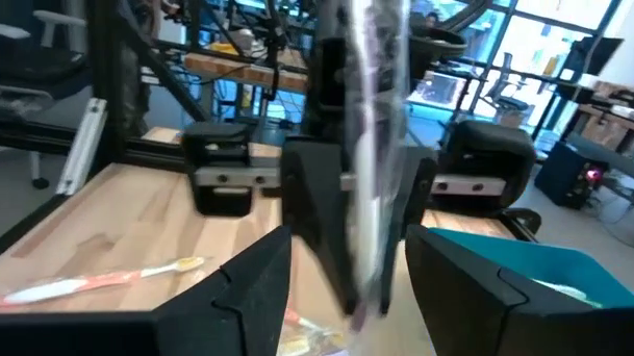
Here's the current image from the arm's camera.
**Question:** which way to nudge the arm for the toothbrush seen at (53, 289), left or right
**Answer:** left

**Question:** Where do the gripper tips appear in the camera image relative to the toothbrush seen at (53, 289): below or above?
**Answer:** above

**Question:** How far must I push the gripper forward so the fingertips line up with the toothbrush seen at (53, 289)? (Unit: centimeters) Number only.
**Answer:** 17.6

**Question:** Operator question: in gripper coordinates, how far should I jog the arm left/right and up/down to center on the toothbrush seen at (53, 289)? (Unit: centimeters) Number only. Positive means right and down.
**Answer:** [-27.6, 15.6]

